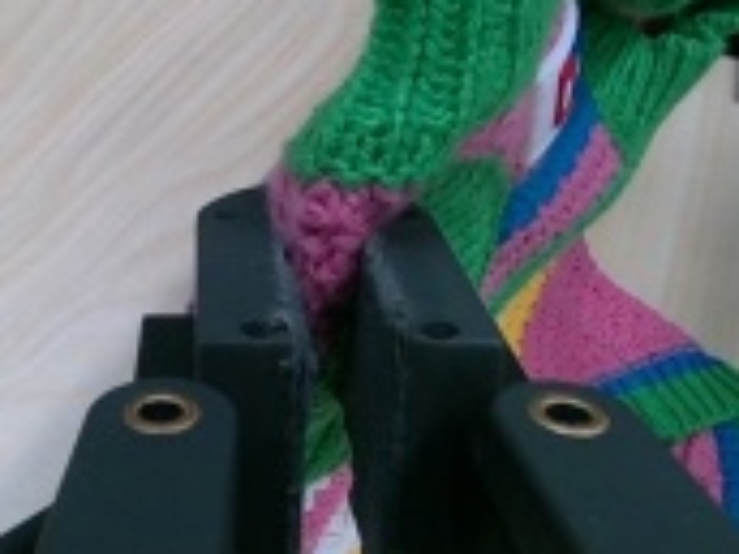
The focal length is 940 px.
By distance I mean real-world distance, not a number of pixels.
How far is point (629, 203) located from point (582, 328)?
8.3 centimetres

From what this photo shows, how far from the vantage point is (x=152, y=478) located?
6.3 cm

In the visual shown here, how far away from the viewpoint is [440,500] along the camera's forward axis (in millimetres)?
81

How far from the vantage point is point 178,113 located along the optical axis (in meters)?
0.334

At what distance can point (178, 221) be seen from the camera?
0.294 m

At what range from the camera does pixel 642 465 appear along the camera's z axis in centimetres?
6.8

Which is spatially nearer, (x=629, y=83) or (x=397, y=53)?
(x=397, y=53)

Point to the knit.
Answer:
(517, 100)

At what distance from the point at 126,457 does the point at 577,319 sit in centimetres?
24.0

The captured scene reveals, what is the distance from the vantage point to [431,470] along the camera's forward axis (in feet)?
0.263

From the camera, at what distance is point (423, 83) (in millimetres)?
97

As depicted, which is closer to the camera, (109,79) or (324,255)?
(324,255)

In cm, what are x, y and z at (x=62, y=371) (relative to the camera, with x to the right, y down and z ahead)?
(-8.2, 2.5, 24.3)

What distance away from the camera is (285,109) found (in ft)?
1.150

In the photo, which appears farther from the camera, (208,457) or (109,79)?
(109,79)

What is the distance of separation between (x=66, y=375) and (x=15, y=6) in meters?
0.194

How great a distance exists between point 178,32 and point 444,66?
0.301 metres

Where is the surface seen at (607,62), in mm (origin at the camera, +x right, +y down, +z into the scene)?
(41, -38, 170)
